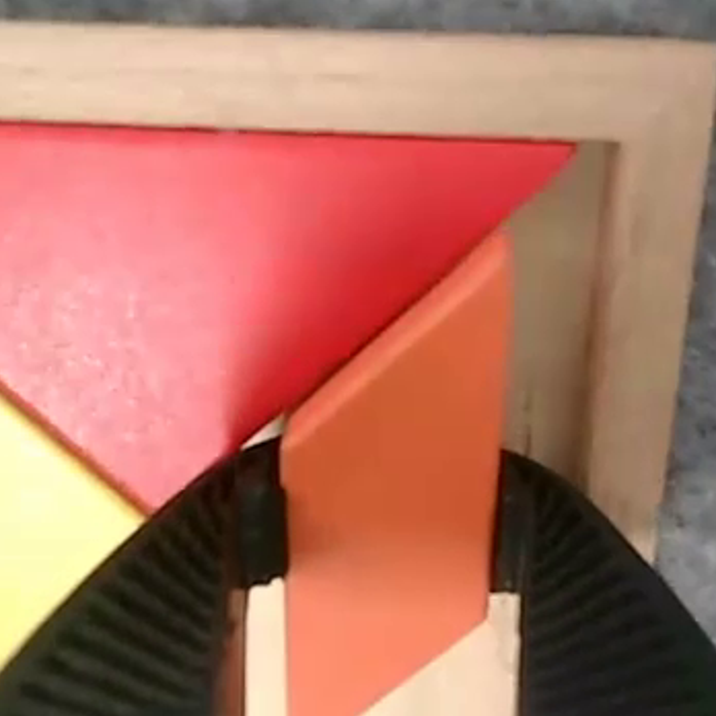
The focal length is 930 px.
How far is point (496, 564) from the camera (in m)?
0.117
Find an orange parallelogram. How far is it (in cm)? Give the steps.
Pixel: (391, 500)
Edges: (284, 488), (495, 501)
Span in the image = sqrt((495 - 284)^2 + (501 - 488)^2) = 211 px
True span: about 2.6 cm
Depth = focal length * true span / span in the image = 930 * 2.6 / 211 = 11.5 cm
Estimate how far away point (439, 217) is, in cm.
10.9
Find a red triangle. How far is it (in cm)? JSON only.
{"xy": [128, 264], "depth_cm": 11.4}
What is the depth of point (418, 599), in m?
0.118
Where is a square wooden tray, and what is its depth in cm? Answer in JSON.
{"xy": [663, 241], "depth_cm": 10.7}
